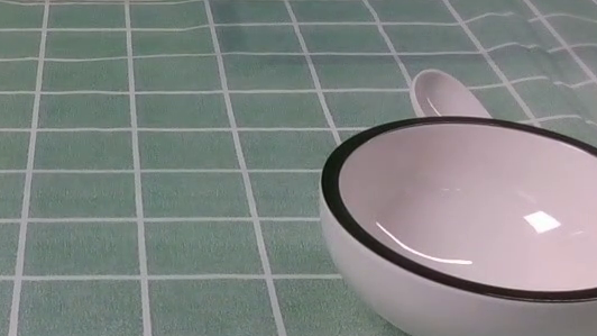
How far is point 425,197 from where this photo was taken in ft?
1.25

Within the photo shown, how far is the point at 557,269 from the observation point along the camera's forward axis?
0.36 meters

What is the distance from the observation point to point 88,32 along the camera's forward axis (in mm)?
563

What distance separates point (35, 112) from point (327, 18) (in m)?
0.20

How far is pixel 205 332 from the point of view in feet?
1.16

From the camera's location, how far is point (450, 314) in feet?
1.01

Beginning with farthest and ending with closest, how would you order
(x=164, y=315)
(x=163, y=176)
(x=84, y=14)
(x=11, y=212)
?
(x=84, y=14)
(x=163, y=176)
(x=11, y=212)
(x=164, y=315)

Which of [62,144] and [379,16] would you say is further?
[379,16]

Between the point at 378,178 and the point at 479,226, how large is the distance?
0.04 m

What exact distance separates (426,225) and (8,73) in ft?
0.81

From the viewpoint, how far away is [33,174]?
1.407 ft

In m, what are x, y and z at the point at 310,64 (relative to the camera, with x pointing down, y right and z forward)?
(-0.054, 0.006, 0.547)

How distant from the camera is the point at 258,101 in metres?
0.51

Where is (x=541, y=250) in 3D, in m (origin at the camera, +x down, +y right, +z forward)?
(0.029, 0.084, 0.371)

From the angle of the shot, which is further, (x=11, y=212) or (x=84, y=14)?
(x=84, y=14)

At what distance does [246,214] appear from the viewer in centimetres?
42.1

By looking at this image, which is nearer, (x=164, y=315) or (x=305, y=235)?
(x=164, y=315)

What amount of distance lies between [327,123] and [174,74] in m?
0.09

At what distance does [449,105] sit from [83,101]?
6.80 inches

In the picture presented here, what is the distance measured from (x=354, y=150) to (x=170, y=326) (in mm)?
90

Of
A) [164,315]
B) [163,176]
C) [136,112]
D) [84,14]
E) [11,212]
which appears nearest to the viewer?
[164,315]

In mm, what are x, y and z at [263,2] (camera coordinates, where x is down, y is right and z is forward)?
(-97, -21, 613)

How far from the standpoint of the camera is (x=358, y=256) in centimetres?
32.1
